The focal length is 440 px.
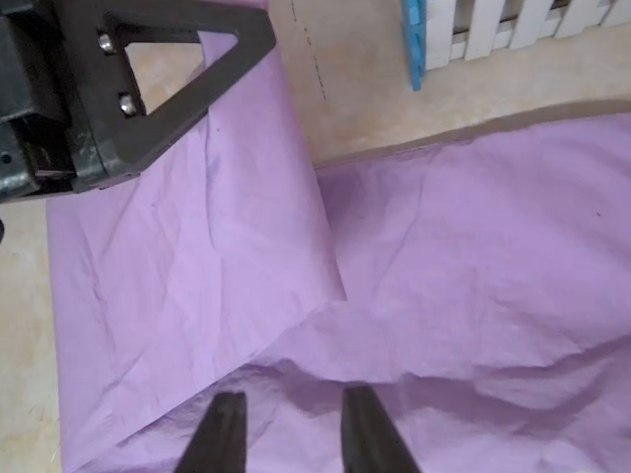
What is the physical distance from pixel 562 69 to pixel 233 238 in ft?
0.95

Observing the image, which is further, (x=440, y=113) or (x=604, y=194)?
(x=440, y=113)

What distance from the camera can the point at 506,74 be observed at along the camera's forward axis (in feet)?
1.12

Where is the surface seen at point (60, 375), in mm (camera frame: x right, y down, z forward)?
(-228, 114, 389)

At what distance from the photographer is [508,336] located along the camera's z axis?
1.015ft

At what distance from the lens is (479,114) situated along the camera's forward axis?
0.34 m

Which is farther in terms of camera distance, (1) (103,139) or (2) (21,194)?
(1) (103,139)

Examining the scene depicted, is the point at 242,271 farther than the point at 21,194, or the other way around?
the point at 242,271

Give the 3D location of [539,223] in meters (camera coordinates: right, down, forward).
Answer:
(0.155, -0.010, 0.318)

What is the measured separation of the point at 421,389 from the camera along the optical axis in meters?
0.31

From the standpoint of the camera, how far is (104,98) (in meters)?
0.15

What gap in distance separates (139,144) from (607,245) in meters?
0.30

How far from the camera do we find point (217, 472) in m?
0.07

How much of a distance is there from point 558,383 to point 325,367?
148mm

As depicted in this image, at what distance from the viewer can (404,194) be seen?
340 mm

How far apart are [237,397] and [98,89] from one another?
0.371 feet

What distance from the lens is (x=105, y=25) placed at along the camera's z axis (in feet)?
0.48
